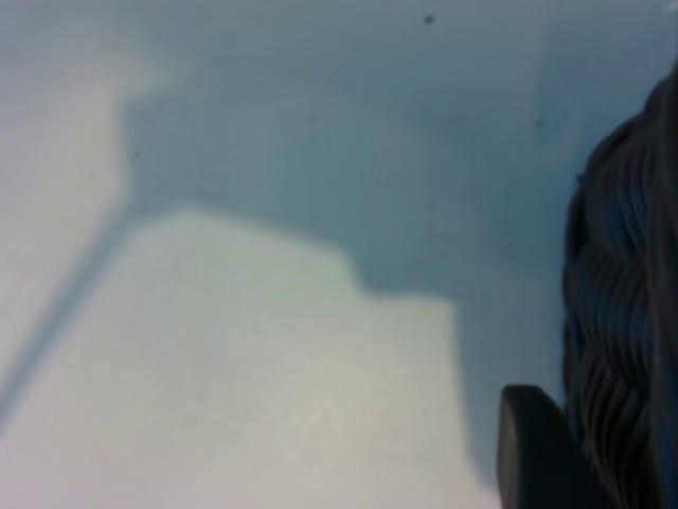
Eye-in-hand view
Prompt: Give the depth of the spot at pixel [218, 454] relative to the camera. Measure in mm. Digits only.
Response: 137

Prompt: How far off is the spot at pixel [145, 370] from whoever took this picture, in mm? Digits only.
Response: 133

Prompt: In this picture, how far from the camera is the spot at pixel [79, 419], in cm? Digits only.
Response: 13.6

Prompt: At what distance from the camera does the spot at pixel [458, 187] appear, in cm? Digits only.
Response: 12.2

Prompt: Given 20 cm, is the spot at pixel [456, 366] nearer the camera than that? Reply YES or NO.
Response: YES

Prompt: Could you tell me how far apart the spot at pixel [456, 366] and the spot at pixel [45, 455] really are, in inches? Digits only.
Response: 4.1

